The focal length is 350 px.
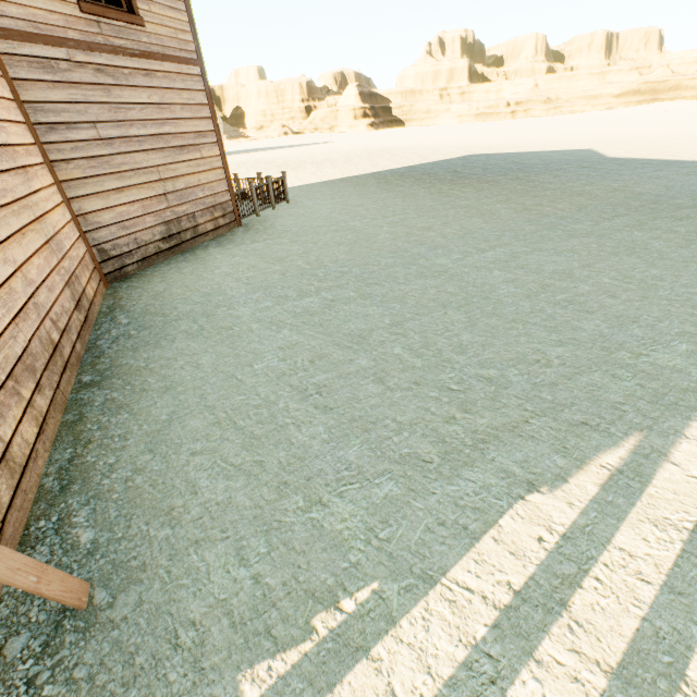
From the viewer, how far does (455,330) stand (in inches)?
173

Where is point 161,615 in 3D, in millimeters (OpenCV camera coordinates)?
(-1075, 1539, 2006)

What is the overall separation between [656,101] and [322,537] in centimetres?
10328

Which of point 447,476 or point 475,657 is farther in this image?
point 447,476

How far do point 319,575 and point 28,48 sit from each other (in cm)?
795

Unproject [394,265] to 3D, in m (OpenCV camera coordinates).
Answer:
(0.86, -1.55, 6.50)

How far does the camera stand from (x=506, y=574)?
206cm

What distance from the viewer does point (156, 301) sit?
5.88 metres

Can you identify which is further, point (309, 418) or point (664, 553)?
point (309, 418)

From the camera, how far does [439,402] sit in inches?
131

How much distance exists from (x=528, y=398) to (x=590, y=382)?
689 millimetres

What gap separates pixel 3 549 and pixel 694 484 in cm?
422

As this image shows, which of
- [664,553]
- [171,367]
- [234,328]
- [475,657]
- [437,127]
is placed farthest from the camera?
[437,127]

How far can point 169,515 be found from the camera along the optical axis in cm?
253

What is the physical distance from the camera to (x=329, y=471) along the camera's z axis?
276cm

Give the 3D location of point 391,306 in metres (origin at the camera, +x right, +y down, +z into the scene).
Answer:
(0.63, -0.61, 5.09)

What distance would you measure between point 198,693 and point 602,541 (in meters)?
2.42

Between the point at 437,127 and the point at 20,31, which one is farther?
the point at 437,127

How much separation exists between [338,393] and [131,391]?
2293 mm

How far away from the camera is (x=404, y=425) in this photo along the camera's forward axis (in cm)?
311

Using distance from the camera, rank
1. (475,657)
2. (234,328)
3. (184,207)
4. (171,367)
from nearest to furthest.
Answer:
(475,657), (171,367), (234,328), (184,207)

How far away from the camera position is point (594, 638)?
5.85ft

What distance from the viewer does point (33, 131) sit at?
5188mm
